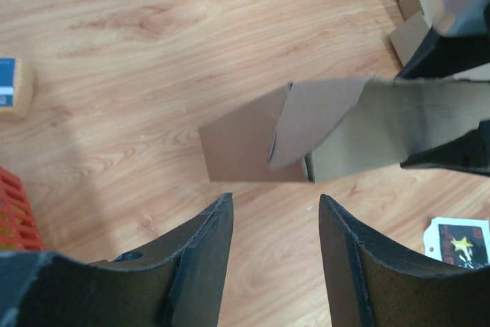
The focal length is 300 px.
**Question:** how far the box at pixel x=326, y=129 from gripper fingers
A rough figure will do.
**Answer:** Something like 0.04 m.

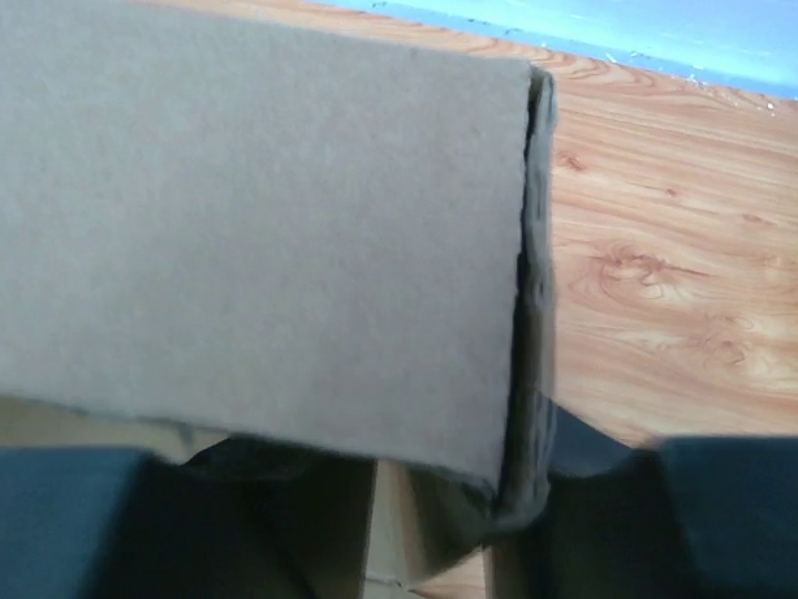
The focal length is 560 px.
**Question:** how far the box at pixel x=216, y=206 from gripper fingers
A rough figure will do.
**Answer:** Something like 0.09 m.

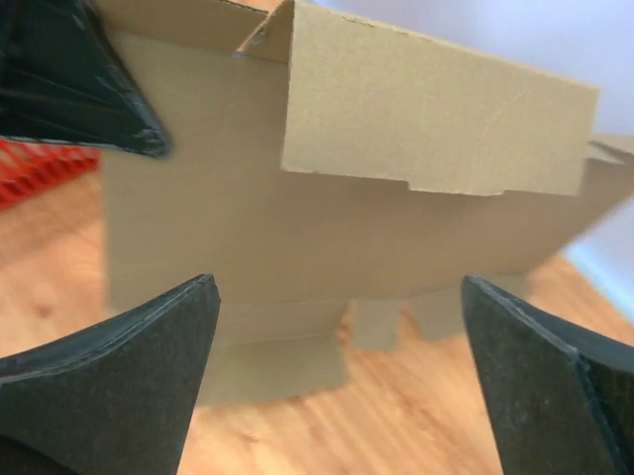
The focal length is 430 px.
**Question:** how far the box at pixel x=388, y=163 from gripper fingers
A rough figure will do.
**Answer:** Something like 0.06 m.

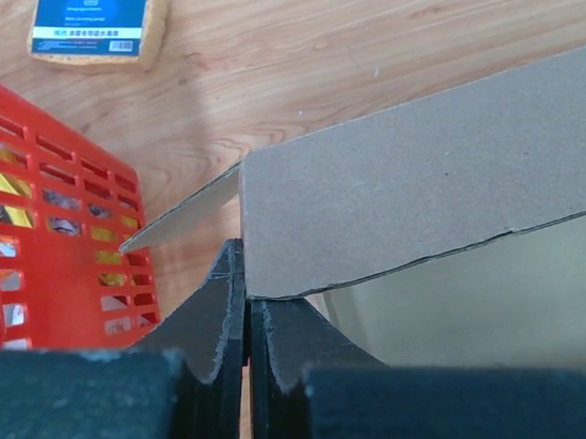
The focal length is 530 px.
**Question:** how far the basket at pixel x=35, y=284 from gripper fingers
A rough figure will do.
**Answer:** Something like 0.15 m.

